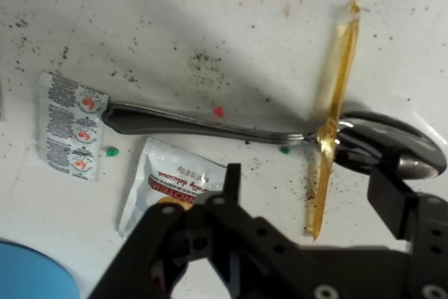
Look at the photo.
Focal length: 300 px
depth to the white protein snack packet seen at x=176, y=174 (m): 0.202
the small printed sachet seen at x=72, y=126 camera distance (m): 0.190
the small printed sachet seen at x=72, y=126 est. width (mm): 39
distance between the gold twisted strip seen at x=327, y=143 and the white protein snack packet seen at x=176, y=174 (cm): 10.0
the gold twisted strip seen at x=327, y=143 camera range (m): 0.174
